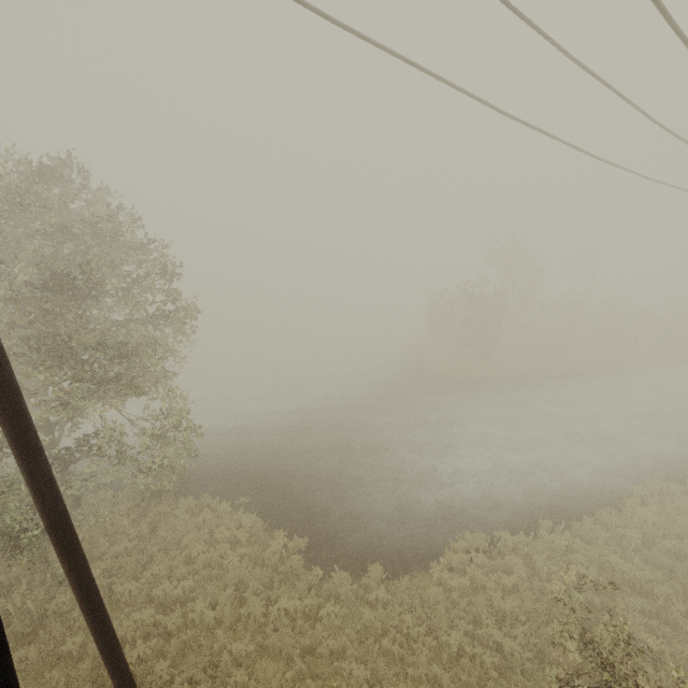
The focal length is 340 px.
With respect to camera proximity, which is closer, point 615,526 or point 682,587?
point 682,587

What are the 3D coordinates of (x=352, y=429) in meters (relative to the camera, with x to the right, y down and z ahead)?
(0.42, 4.43, 17.81)

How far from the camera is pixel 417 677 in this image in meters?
6.98

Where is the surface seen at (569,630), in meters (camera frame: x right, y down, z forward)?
(3.56, 4.53, 5.45)

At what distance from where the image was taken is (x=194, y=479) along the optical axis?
45.6 feet

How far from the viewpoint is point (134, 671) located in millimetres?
6984

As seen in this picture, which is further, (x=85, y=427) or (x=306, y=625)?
(x=85, y=427)

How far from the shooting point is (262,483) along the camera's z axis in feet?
44.5

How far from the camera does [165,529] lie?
10.9m

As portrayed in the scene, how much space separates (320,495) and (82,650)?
23.8 ft

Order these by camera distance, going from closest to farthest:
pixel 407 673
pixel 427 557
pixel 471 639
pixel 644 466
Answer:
pixel 407 673 → pixel 471 639 → pixel 427 557 → pixel 644 466

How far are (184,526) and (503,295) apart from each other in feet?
77.8

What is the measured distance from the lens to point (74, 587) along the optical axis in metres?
4.58

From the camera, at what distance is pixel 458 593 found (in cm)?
866

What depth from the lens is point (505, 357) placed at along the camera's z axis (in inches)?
1112

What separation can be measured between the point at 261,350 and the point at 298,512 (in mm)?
25577

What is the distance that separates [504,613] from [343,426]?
10.9 meters

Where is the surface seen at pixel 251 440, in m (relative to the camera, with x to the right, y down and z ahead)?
(-4.60, 4.76, 17.02)

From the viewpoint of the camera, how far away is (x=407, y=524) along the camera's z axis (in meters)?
11.3

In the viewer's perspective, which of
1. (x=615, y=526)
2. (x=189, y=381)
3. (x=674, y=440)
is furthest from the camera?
(x=189, y=381)

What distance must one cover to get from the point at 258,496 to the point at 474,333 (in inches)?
741

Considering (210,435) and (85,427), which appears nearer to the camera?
(210,435)
